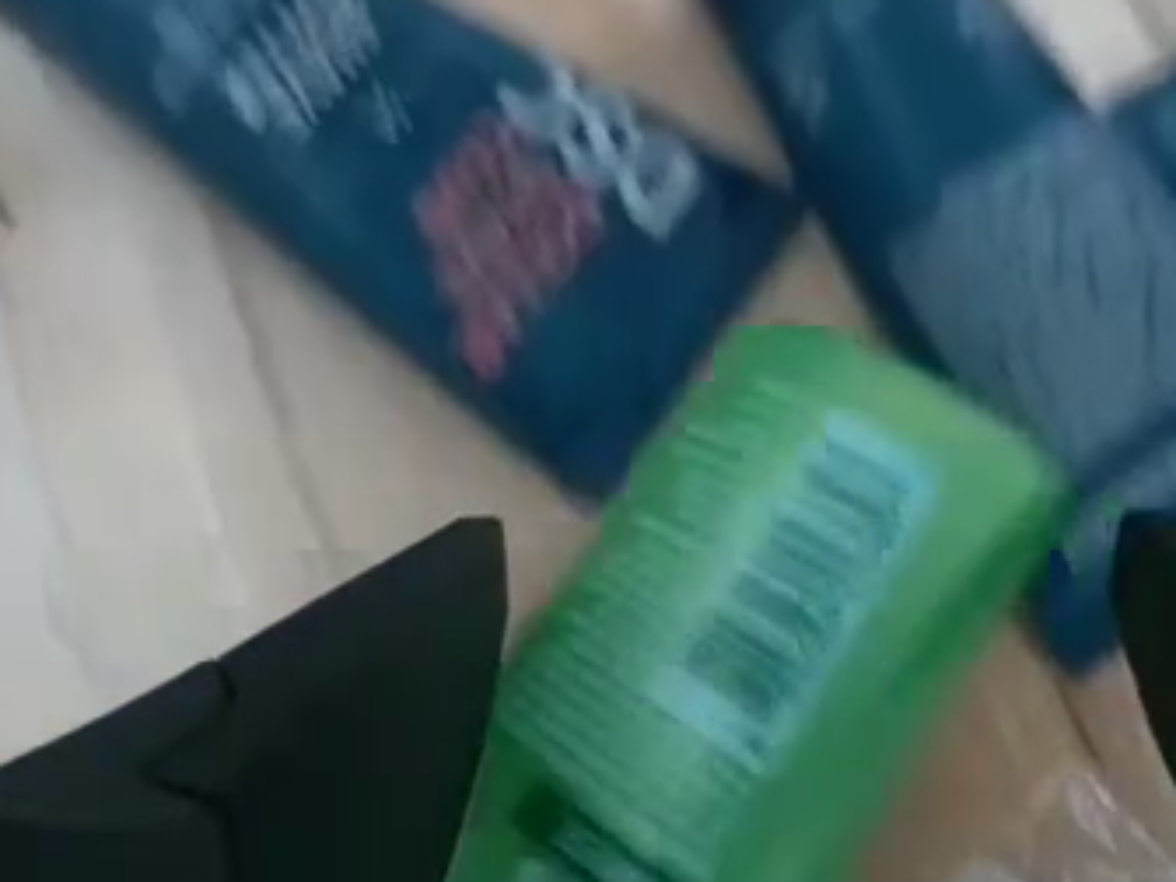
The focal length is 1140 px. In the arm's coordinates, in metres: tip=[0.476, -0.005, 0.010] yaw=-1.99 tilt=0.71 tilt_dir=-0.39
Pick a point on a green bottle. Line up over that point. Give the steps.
Green bottle: at (834, 519)
Going straight down, the gripper lands at: (826, 549)
Gap right in the image ~ 0.000 m
Gap up in the image ~ 0.001 m
Image right, in the arm's axes = (cos(yaw), sin(yaw)) = (cos(-1.99), sin(-1.99)) = (-0.407, -0.913)
Image up, in the arm's axes = (-sin(yaw), cos(yaw)) = (0.913, -0.407)
Move = gap right * image right + gap up * image up = 0.000 * (-0.407, -0.913) + 0.001 * (0.913, -0.407) = (0.001, 0.000) m
Target = tip + move = (0.476, -0.005) + (0.001, 0.000) = (0.477, -0.005) m
Distance to move = sqrt(0.001**2 + 0.000**2) = 0.001 m
Already lined up (within 0.02 m)? 0.001 < 0.02, so yes
